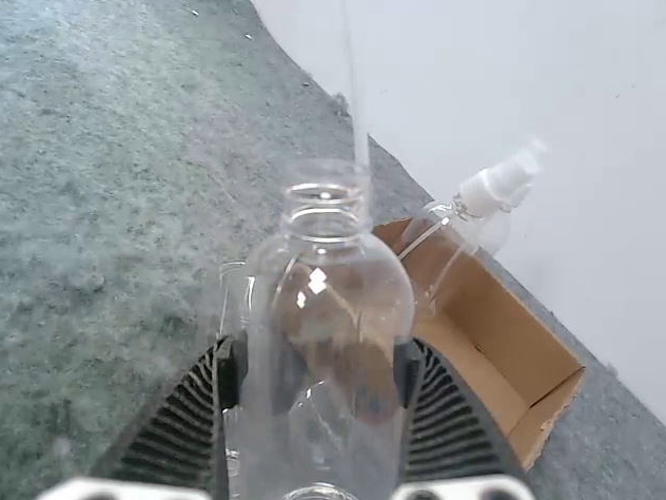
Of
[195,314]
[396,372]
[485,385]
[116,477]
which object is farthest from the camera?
[485,385]

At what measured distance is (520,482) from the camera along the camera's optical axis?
0.251 ft

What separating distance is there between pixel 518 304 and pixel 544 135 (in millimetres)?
201

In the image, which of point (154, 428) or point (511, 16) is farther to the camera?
point (511, 16)

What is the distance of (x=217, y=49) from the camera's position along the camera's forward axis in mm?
537

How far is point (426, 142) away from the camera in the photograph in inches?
20.91

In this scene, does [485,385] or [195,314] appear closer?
[195,314]

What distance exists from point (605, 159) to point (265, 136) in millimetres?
309

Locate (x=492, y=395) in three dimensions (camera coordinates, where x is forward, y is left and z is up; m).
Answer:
(0.334, -0.113, -0.102)

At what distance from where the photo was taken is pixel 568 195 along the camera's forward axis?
0.447 m

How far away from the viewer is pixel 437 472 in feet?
0.268

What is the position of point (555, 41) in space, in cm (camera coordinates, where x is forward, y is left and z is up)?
(43.2, -20.4, 19.0)

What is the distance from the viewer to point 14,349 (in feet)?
0.670

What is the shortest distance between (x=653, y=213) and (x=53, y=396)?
0.452m

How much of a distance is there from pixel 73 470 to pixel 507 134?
44.6cm

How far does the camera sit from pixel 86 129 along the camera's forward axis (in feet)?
1.075

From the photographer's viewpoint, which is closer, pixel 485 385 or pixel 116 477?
pixel 116 477

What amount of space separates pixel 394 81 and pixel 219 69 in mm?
194

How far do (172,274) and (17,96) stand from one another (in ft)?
0.558

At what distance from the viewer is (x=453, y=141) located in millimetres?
510

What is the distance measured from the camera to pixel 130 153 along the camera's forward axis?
13.01 inches

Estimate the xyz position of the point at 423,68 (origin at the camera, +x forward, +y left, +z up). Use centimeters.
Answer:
(51.9, -9.9, 19.9)

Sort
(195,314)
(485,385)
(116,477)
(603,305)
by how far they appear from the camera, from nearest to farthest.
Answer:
(116,477) < (195,314) < (485,385) < (603,305)
